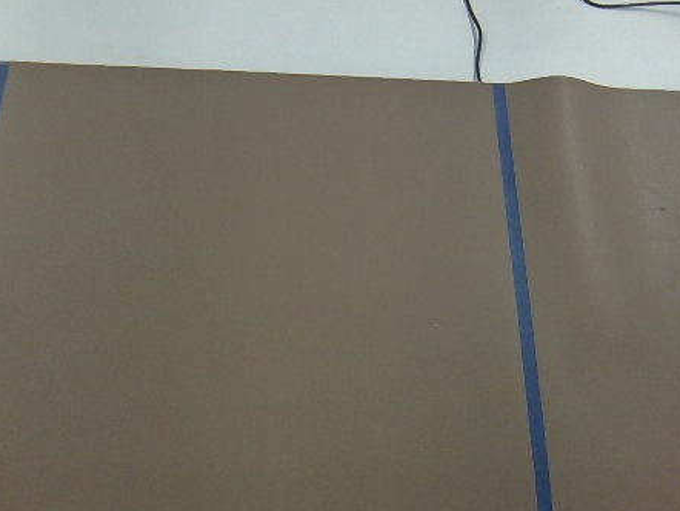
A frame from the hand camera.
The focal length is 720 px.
> quick check: the spot at (676, 422) or the spot at (362, 66) closer to cam?
the spot at (676, 422)
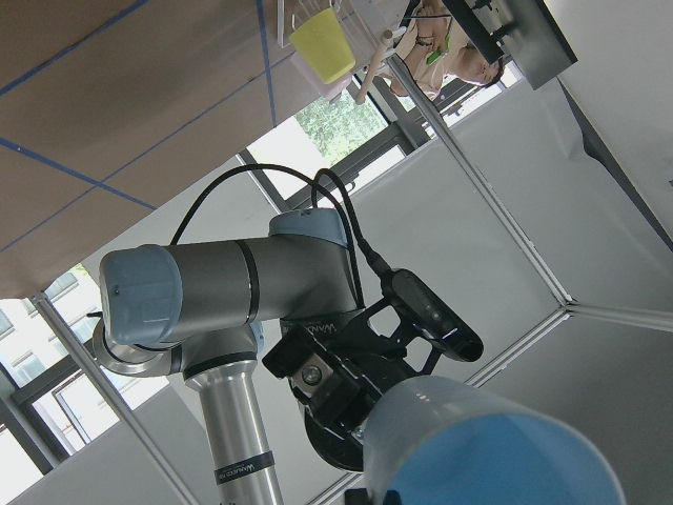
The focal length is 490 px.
> quick check: the spot at (35, 200) or the spot at (658, 96) closer to cam?
the spot at (35, 200)
